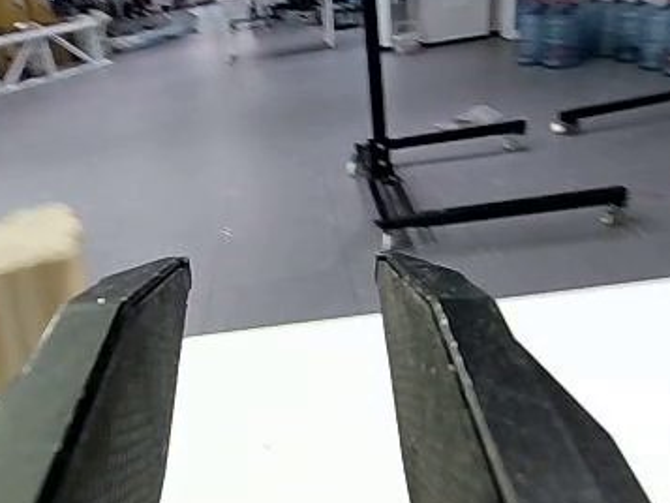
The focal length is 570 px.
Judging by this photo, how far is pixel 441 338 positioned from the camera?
0.069 m

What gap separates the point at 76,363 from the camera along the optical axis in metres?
0.061

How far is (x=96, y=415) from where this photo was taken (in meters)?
0.059

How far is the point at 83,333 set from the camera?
0.065 meters

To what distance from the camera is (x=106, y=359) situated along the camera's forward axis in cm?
6.3

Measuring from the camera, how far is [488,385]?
6.4cm

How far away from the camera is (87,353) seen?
0.205 ft
